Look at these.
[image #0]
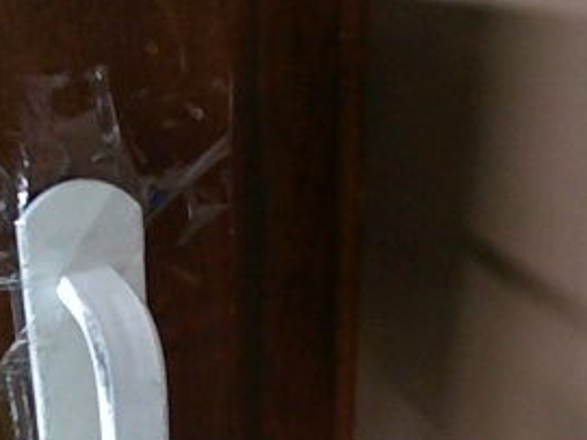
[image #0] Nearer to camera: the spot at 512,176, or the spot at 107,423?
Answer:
The spot at 107,423 is closer.
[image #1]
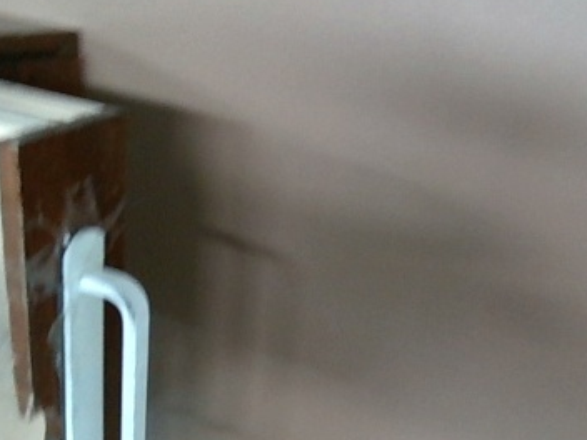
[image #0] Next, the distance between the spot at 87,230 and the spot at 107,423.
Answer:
Around 4.6 cm, point to point.
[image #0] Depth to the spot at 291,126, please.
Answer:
Around 34.4 cm.
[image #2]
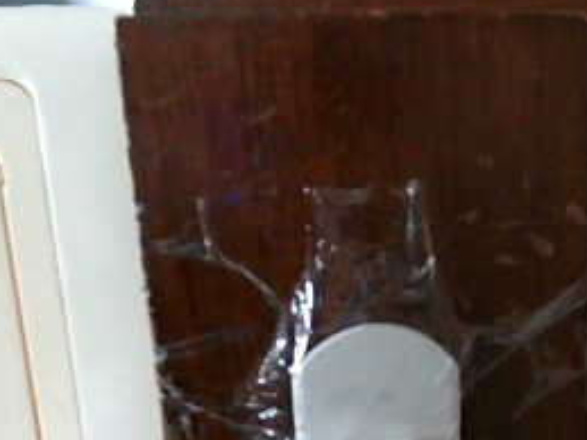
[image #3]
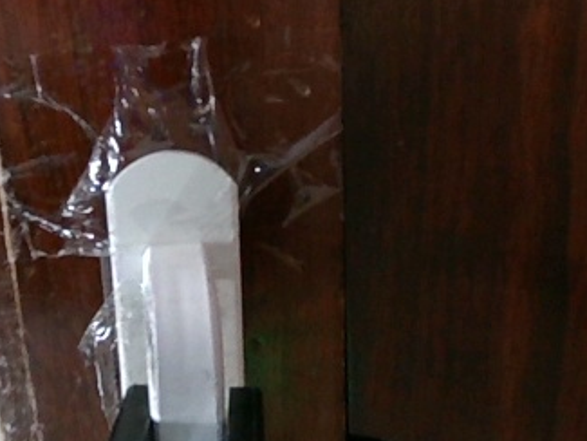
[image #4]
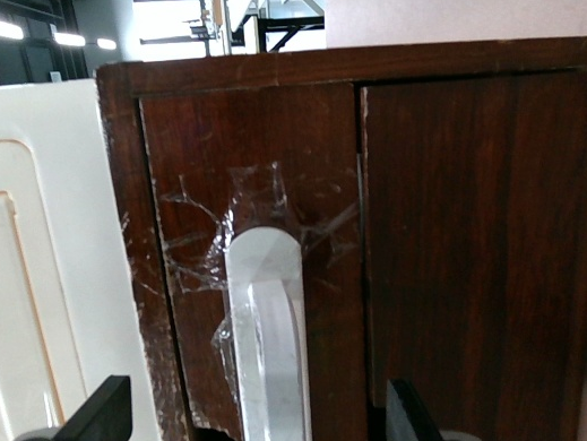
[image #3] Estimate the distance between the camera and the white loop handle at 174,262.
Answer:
The depth is 15.3 cm.
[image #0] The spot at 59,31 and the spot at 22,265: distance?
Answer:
It's about 5.4 cm.
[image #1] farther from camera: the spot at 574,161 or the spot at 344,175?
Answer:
I'd go with the spot at 344,175.
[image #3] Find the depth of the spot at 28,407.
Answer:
19.0 cm.
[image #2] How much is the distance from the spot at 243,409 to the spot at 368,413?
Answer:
Approximately 2.3 cm.
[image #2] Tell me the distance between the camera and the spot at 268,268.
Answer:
About 15.9 cm from the camera.
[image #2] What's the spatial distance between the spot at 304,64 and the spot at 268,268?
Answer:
It's about 3.5 cm.
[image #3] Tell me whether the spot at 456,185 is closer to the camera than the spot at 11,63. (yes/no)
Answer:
no
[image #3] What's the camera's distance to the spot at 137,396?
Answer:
The spot at 137,396 sits about 15.0 cm away.
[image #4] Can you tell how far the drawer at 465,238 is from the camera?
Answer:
It's 19.0 cm away.
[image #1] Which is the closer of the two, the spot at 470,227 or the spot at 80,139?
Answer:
Looks like the spot at 80,139.
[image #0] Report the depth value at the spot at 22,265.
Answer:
I'd say 19.4 cm.
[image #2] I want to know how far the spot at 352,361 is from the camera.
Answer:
Around 15.7 cm.
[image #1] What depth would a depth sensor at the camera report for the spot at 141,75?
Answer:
The camera is 47.2 cm from the spot at 141,75.
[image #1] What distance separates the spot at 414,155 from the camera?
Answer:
Depth: 41.8 cm.
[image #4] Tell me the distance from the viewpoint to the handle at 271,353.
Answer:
I'd estimate 15.2 cm.
